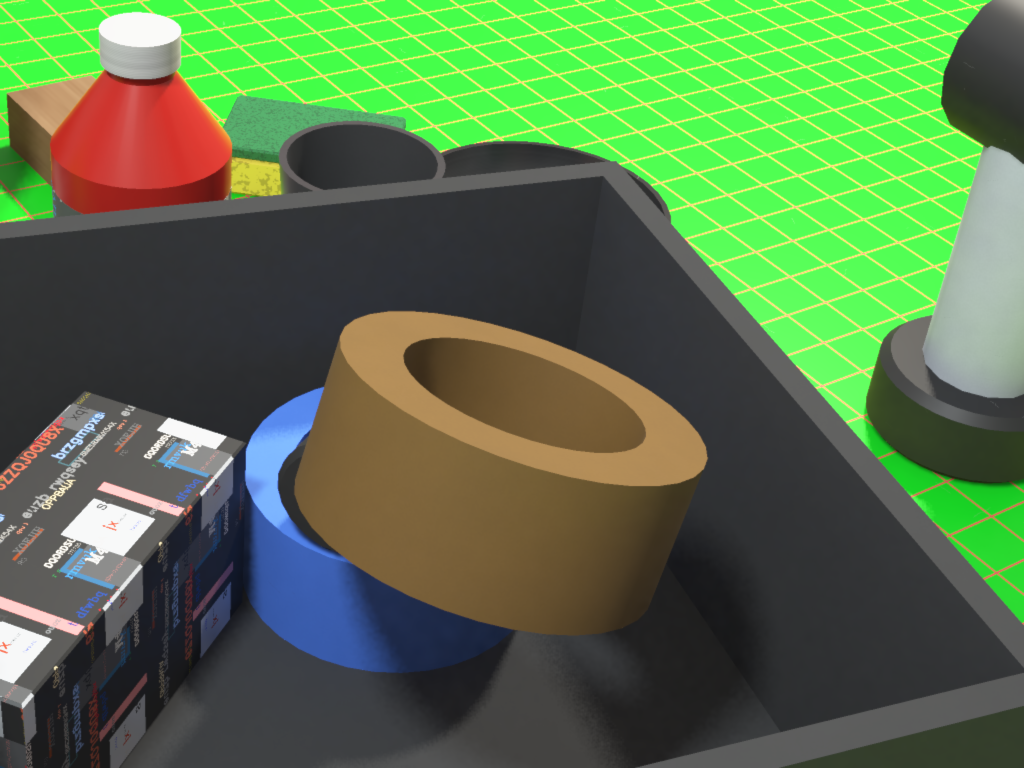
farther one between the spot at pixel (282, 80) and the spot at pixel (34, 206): spot at pixel (282, 80)
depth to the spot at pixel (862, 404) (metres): 0.781
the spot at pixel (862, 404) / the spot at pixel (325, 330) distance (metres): 0.257
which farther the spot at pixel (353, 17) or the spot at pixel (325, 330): spot at pixel (353, 17)
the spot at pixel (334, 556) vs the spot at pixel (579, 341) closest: spot at pixel (334, 556)
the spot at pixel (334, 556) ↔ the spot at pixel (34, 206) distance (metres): 0.341
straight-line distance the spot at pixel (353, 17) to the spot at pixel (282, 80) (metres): 0.100
